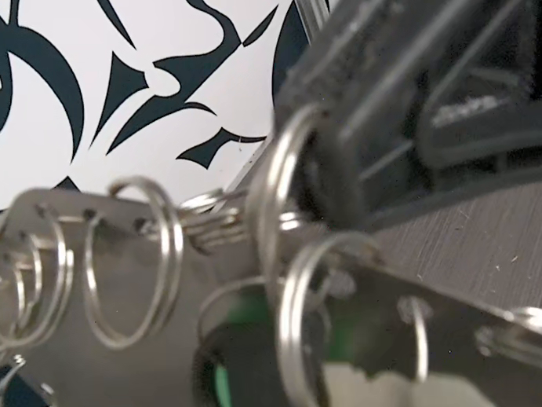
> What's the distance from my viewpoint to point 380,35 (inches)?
Point 380,35 sits about 2.5 inches away.
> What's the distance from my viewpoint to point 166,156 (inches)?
Point 166,156 sits about 28.3 inches away.
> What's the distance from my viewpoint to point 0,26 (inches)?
Point 0,26 sits about 20.7 inches away.
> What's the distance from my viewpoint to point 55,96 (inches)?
Point 55,96 sits about 22.9 inches away.
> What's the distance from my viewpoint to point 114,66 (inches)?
Point 114,66 sits about 25.1 inches away.
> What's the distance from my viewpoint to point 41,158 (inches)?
Point 41,158 sits about 22.9 inches away.
